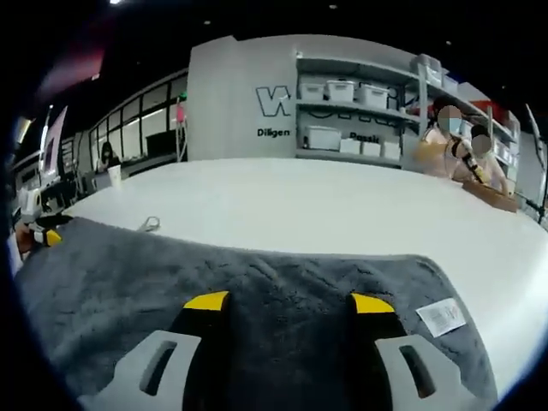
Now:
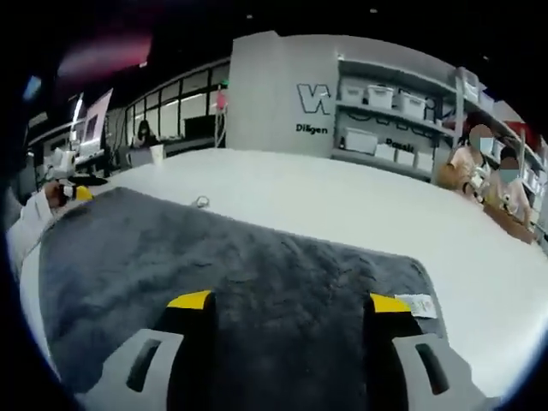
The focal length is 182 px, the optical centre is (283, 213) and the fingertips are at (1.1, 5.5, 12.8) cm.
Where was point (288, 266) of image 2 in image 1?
[263, 297]
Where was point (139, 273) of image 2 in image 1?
[82, 325]
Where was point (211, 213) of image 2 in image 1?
[159, 238]
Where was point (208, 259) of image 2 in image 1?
[154, 303]
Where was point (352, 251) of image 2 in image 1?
[342, 261]
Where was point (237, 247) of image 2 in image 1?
[189, 281]
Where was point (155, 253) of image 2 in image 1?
[97, 297]
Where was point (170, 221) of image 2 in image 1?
[118, 252]
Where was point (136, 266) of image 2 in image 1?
[80, 316]
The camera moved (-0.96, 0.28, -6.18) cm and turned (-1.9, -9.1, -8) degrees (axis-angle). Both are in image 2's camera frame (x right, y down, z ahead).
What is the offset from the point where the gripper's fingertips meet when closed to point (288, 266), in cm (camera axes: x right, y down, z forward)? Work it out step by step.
Match in image 1: (263, 297)
Lens distortion: too large to triangulate
Depth ≈ 18.3 cm
Right of the camera ≈ 0.5 cm
Down from the camera ≈ 5.6 cm
Offset = (right, down, depth) − fingertips = (0.5, 5.6, 18.3) − (1.1, 5.5, 12.8) = (-0.6, 0.1, 5.5) cm
Between the fingers? no
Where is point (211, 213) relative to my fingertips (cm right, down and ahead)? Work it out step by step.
Match in image 1: (159, 238)
Lens distortion: too large to triangulate
Depth ≈ 27.6 cm
Right of the camera ≈ -11.7 cm
Down from the camera ≈ 0.1 cm
Offset = (right, down, depth) − fingertips = (-11.7, 0.1, 27.6) − (1.1, 5.5, 12.8) = (-12.8, -5.4, 14.8) cm
Between the fingers? no
